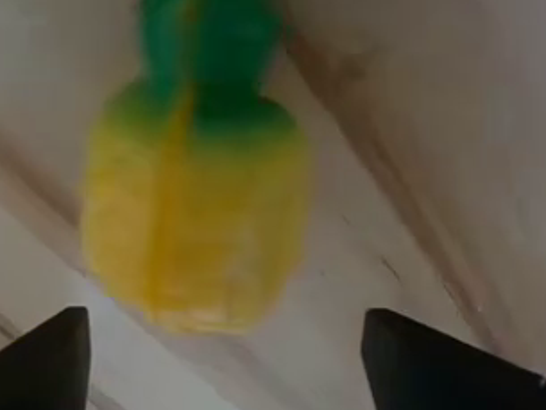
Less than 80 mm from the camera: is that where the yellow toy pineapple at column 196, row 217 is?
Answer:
No.
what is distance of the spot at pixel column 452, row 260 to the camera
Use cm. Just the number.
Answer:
17.0
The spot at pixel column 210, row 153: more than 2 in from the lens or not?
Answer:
Yes.
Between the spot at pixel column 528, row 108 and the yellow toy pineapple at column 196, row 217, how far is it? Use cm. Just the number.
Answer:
7.9
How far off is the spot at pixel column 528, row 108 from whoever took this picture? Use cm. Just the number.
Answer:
13.8
